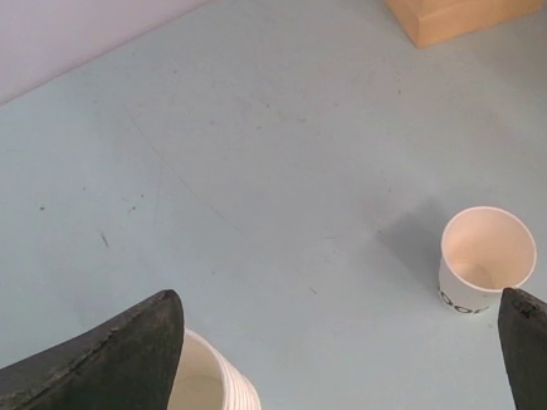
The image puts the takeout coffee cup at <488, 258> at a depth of 0.549m.
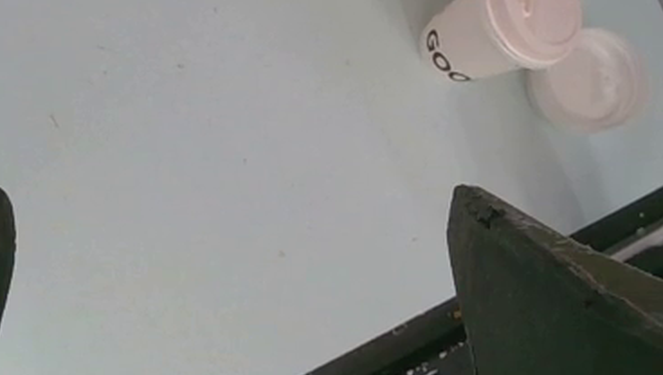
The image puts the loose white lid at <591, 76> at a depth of 0.722m.
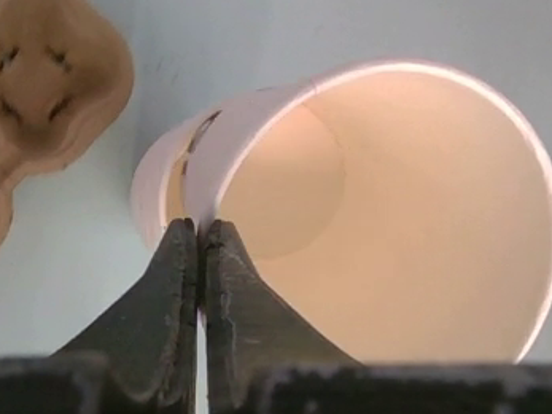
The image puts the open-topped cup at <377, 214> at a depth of 0.214m.
